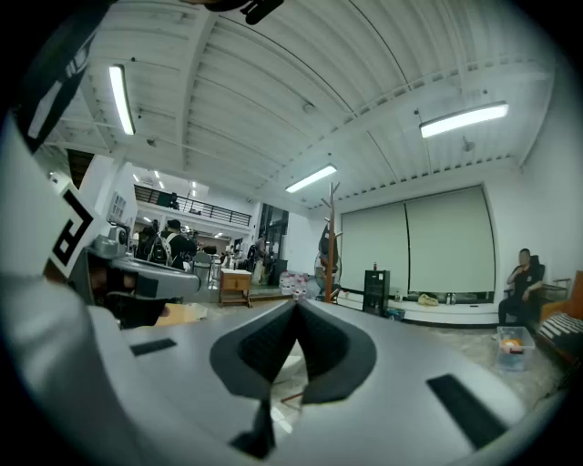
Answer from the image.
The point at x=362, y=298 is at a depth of 9.5 ft.
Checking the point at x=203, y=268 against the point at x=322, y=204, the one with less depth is the point at x=203, y=268.
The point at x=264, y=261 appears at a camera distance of 13.5 ft.
